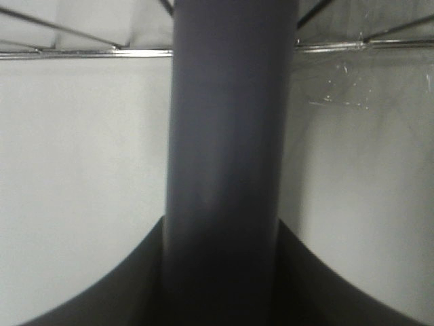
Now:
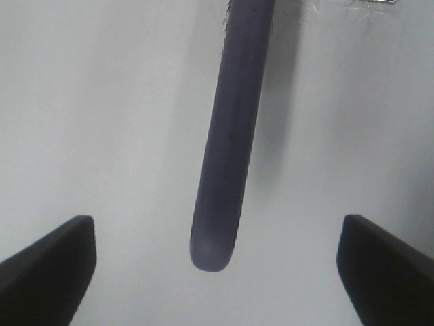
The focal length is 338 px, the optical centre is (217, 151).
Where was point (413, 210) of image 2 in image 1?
out of view
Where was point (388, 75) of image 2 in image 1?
out of view
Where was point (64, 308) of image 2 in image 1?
on the gripper
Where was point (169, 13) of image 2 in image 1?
[97, 132]
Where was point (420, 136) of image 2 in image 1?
out of view
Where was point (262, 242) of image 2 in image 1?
out of view
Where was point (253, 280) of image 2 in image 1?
out of view
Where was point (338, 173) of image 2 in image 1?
out of view
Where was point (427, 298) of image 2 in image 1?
on the gripper
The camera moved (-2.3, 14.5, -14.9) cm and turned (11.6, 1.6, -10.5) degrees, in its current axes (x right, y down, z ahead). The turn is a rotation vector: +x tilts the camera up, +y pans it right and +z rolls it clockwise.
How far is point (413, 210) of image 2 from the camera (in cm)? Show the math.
Match in image 1: out of view, so can't triangulate
Depth ≈ 32.5 cm
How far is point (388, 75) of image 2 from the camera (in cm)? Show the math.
Match in image 1: out of view, so can't triangulate
Depth ≈ 31.9 cm
